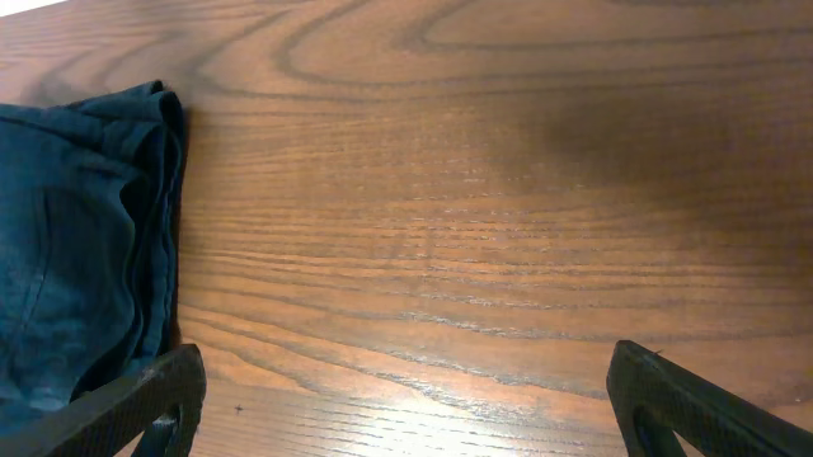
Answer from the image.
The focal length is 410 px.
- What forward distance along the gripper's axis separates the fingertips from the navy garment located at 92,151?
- 24.9 cm.
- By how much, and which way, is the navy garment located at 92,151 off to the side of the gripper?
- Left: 25.1 cm.
